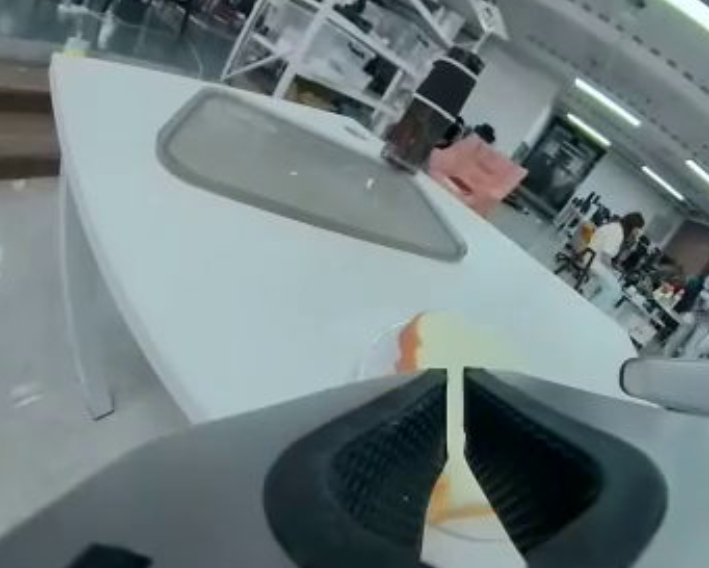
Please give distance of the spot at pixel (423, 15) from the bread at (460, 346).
Roughly 8.4 feet in a straight line.
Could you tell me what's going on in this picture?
A dark two-fingered gripper is held over a pale, bread-like item with orange-brown edges, with a grey panel, a dark cylinder and something pink farther back, and a person in a white top in the background.
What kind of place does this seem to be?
It looks like a busy indoor workshop or lab with shelves and long ceiling lights.
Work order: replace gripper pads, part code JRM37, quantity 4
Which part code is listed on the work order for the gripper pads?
The part code is JRM37.
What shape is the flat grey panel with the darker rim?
It is a long shape with angled corners, like a stretched octagon.
